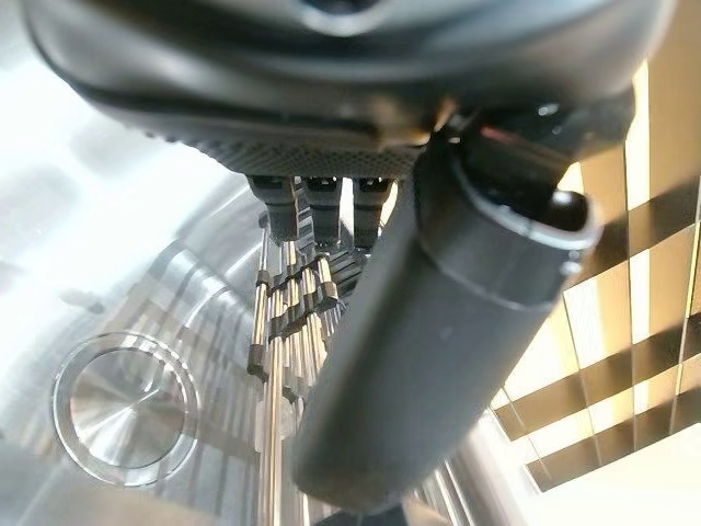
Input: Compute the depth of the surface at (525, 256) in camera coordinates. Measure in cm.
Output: 5.0 cm
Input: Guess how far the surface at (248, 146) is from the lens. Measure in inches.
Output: 2.7 in
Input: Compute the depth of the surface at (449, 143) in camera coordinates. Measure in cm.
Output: 5.3 cm
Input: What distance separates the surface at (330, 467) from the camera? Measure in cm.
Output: 7.5 cm
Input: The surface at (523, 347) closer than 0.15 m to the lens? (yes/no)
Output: Yes
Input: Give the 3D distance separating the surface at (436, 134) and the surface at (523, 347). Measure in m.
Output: 0.041 m
